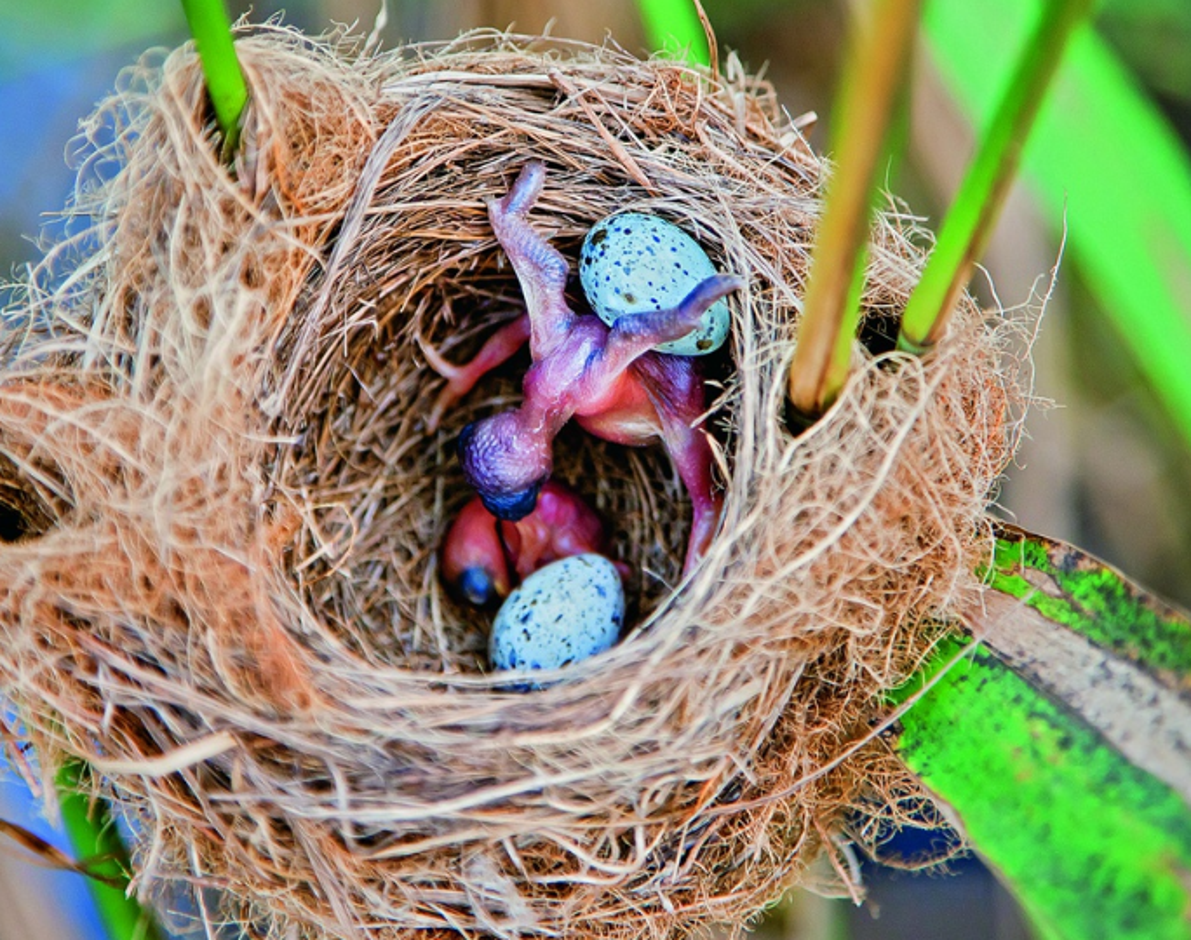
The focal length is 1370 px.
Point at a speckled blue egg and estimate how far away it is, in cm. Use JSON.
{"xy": [650, 275], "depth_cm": 12.6}
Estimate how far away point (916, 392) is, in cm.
11.2
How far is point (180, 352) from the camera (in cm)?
11.1
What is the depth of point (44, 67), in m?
0.156
